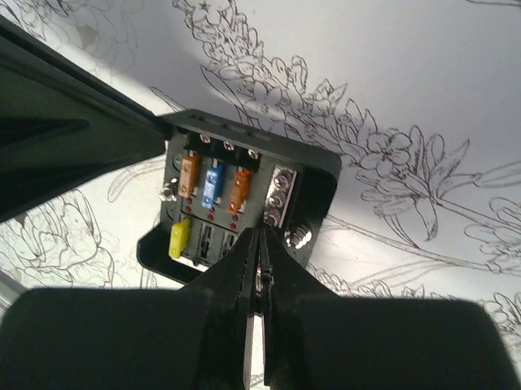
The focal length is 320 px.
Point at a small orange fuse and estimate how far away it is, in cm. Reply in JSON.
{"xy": [241, 182], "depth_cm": 14.2}
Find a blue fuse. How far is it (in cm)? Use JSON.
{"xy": [214, 179], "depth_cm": 14.3}
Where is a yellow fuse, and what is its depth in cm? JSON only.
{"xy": [180, 233], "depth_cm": 16.1}
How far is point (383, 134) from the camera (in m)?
0.14
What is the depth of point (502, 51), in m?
0.12
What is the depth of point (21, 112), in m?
0.10
